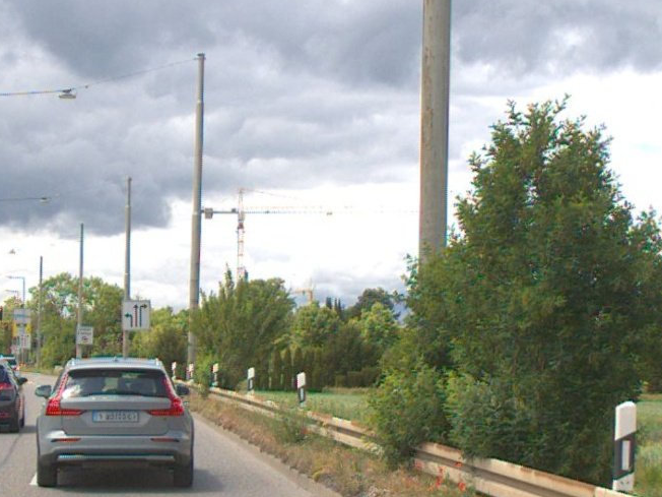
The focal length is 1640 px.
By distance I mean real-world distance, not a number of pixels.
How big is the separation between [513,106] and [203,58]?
38720 mm

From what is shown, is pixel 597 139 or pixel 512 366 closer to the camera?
pixel 597 139

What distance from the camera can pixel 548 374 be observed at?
1381cm

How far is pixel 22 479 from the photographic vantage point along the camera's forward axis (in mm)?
20408

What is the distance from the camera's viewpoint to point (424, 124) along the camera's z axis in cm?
1783

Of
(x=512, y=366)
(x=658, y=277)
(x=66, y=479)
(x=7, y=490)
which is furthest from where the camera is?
(x=66, y=479)

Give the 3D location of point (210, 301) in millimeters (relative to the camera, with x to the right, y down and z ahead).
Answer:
(-3168, 1315, 43068)

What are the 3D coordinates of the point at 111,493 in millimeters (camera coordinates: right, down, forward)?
(-2472, 2631, 18294)

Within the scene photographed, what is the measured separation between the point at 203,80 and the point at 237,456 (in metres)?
28.2

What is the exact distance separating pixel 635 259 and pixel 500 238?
1216 millimetres

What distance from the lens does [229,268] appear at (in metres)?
43.4

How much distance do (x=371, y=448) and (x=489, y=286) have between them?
19.2ft

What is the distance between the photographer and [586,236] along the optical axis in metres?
13.9

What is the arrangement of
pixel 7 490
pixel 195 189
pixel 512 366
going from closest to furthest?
pixel 512 366 < pixel 7 490 < pixel 195 189

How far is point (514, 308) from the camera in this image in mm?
13842

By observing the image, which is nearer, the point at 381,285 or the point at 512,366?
the point at 512,366

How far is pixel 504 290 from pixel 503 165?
1032mm

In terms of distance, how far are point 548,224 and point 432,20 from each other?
4820 millimetres

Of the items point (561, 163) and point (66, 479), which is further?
point (66, 479)

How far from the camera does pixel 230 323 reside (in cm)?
4210

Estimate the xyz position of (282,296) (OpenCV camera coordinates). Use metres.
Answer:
(-1.27, 1.20, 43.40)

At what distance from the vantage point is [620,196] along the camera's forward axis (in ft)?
48.4

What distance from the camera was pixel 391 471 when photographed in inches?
684
